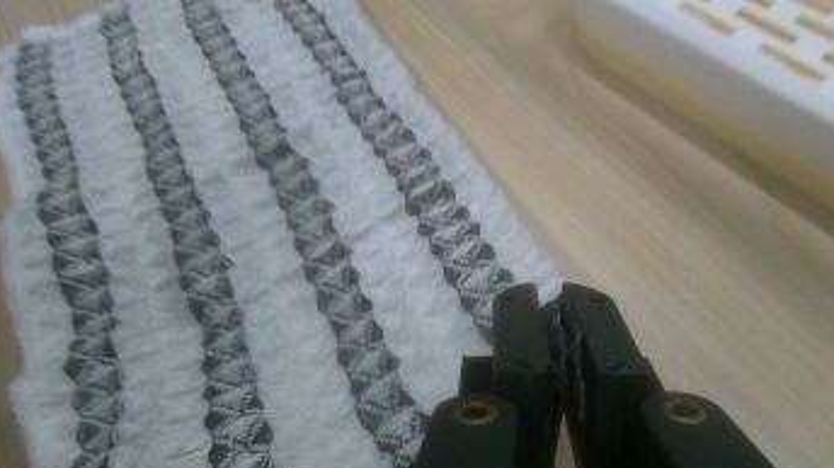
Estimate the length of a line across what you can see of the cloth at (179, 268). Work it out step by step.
Real span ≈ 14.5 cm
Edges: (25, 350), (448, 127)
Span in the image = √((448 − 25)² + (350 − 127)²) = 478 px
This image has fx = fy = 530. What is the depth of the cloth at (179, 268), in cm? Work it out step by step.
Depth = focal length × real span ÷ span in the image = 530 × 14.5 ÷ 478 = 16.1 cm
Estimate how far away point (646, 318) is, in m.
0.135
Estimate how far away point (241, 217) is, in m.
0.168
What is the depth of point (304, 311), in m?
0.149
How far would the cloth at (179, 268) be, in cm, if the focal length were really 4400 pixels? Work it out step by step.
Depth = focal length × real span ÷ span in the image = 4400 × 14.5 ÷ 478 = 133.5 cm
